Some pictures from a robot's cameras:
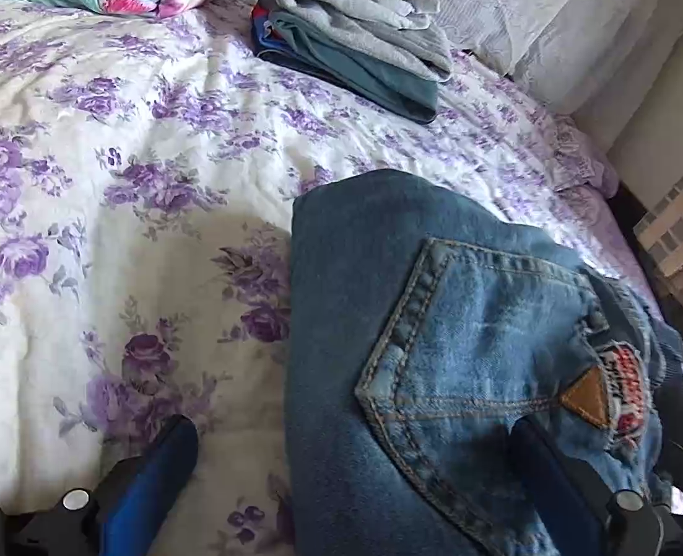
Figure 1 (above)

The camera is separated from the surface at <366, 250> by 5 inches.
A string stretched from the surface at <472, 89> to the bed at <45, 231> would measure 30 inches.
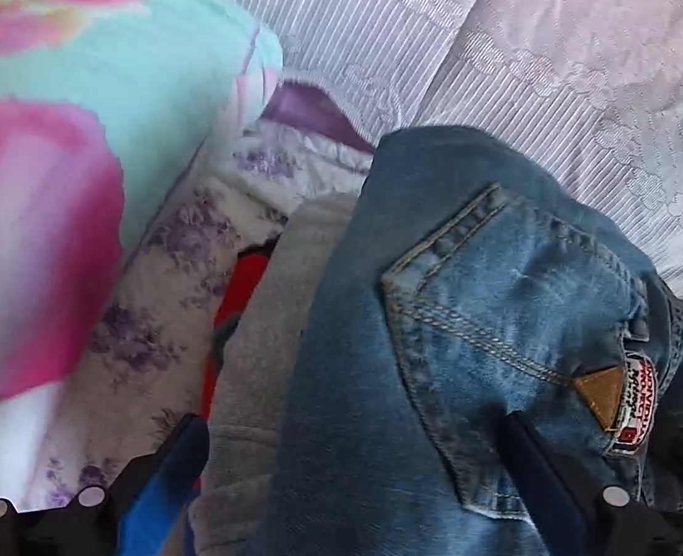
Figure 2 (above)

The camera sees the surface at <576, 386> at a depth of 4 inches.
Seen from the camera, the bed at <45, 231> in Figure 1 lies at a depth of 4 inches.
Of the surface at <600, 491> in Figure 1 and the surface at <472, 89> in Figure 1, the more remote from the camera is the surface at <472, 89> in Figure 1.
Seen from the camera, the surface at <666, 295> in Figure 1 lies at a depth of 27 inches.
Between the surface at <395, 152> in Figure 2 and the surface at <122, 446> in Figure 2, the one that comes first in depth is the surface at <395, 152> in Figure 2.
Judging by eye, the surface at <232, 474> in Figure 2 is 4 inches from the camera.
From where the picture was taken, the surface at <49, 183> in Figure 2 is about 4 inches away.
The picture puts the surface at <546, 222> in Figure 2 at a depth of 4 inches.
